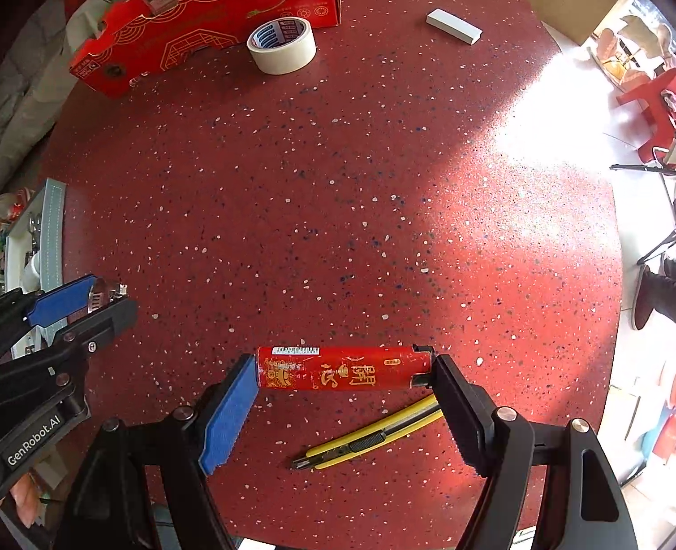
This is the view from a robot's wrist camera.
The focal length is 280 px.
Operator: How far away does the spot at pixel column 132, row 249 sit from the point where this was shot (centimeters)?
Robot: 18.7
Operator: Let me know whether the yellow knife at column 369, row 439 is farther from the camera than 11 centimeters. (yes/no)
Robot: yes
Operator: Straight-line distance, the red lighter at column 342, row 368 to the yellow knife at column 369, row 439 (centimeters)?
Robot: 8.6
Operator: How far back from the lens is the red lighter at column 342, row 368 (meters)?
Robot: 0.108
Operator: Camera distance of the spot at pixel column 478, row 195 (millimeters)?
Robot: 162
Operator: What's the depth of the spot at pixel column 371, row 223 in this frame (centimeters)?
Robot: 16.9
